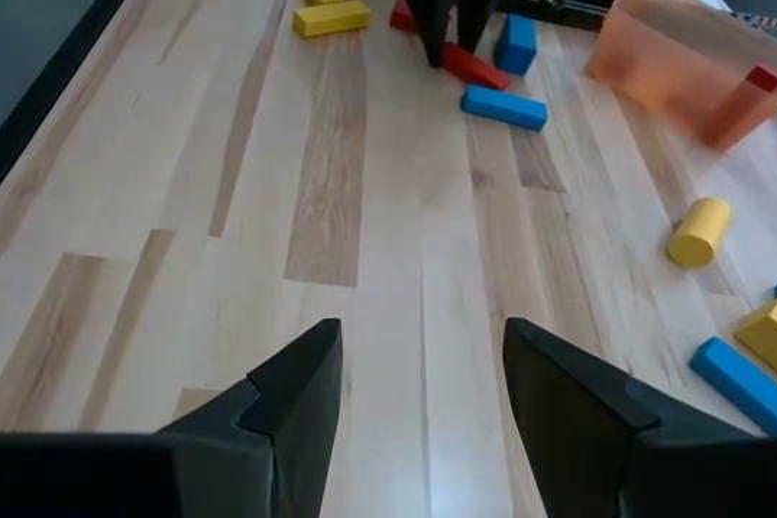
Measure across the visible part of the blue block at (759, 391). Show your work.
Physical span ≈ 2.7 cm
Opposite edges: (744, 411), (770, 378)
Span in pixels = √((770 − 744)² + (411 − 378)²) = 42 px
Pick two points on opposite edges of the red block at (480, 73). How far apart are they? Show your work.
Physical span ≈ 6.6 cm
Opposite edges: (445, 55), (505, 87)
Span in pixels = √((505 − 445)² + (87 − 55)²) = 68 px
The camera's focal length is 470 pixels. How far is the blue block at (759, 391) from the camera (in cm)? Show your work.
Depth = focal length × physical span / span in pixels = 470 × 2.7 / 42 = 30.2 cm
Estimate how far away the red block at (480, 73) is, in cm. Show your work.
Depth = focal length × physical span / span in pixels = 470 × 6.6 / 68 = 45.6 cm
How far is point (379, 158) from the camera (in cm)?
37.2
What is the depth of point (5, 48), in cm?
36.8
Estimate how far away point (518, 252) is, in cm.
34.2
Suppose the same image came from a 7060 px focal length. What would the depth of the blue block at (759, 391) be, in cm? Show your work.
Depth = focal length × physical span / span in pixels = 7060 × 2.7 / 42 = 453.9 cm
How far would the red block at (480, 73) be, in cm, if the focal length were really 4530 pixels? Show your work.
Depth = focal length × physical span / span in pixels = 4530 × 6.6 / 68 = 439.7 cm
